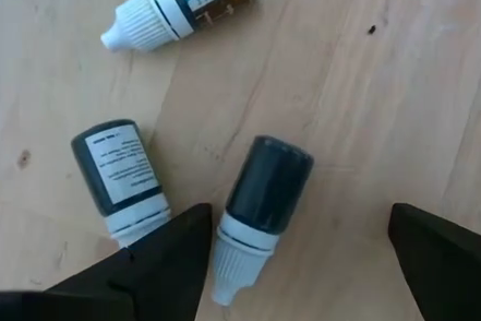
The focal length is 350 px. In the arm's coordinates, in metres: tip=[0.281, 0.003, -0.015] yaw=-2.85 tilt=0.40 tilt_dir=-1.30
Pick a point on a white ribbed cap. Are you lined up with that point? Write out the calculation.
White ribbed cap: at (245, 246)
Going straight down, the gripper lands at: (301, 214)
Offset right in the image ≈ -0.017 m
Offset up in the image ≈ -0.007 m
Image right, in the arm's axes = (cos(yaw), sin(yaw)) = (cos(-2.85), sin(-2.85)) = (-0.958, -0.287)
Image up, in the arm's axes = (-sin(yaw), cos(yaw)) = (0.287, -0.958)
Move = offset right × image right + offset up × image up = -0.017 × (-0.958, -0.287) + (-0.007) × (0.287, -0.958) = (0.014, 0.012) m
Target = tip + move = (0.281, 0.003) + (0.014, 0.012) = (0.295, 0.015) m
Length of the move = √(0.014² + 0.012²) = 0.018 m
Lined up (within 0.02 m)? 0.018 < 0.02, so yes
